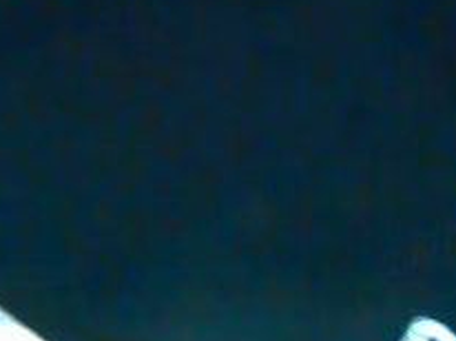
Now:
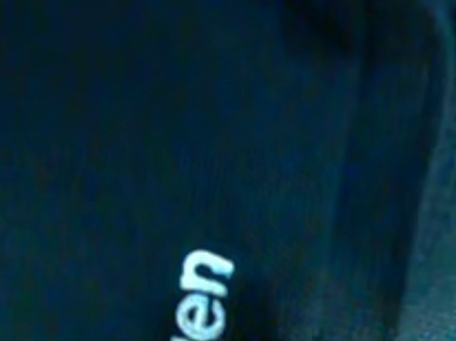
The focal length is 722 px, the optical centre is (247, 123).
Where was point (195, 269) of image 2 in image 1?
[421, 336]
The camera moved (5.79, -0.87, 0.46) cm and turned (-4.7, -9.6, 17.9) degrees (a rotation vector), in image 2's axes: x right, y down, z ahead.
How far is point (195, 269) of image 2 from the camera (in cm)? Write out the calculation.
Match in image 1: (421, 336)
Lens distortion: small
Corrected for the turn = (421, 336) rotated by (4.7, 9.6, -17.9) degrees = (601, 200)
Parallax in x = 601 - 195 = 406 px
Pixels from centre = 601 - 247 = 354 px
Depth = (focal length × move right - pixels from centre × move ahead) / parallax = (722 × 5.79 - 354 × 0.46) / 406 = (4180.38 - 162.84) / 406 = 4017.54 / 406 = 9.9 cm
